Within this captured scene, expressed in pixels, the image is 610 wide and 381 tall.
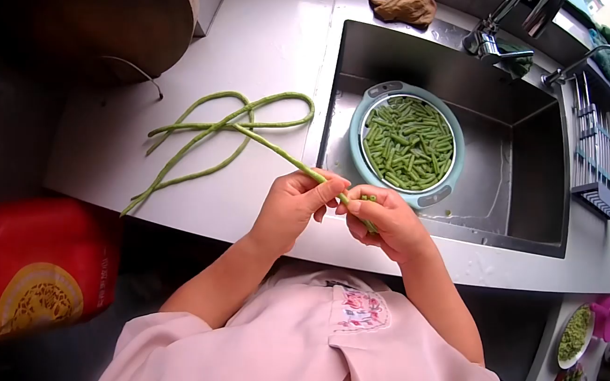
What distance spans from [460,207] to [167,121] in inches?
26.64

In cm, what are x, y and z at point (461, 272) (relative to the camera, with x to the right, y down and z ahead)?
(26.3, 13.6, 41.8)

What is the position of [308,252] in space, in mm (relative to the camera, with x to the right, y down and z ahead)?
(5, 96, 438)

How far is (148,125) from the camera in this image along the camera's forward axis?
0.446 metres

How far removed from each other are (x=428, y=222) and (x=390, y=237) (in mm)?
161

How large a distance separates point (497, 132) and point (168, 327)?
2.960 ft

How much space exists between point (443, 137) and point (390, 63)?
30.7 cm

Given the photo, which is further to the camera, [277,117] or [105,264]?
[105,264]

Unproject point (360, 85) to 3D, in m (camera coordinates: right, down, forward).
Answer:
(0.179, -0.338, 0.870)

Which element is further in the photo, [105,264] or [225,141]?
[105,264]

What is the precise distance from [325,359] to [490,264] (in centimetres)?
37.3

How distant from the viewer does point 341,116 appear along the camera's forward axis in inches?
26.31

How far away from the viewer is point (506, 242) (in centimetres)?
42.4

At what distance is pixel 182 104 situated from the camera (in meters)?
0.452

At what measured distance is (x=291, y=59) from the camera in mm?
466

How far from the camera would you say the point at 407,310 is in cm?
32.3

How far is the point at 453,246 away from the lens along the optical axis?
0.422 m

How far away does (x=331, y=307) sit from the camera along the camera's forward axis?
0.301m

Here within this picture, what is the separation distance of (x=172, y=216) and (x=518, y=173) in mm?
840

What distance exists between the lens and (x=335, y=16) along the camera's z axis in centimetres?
47.9
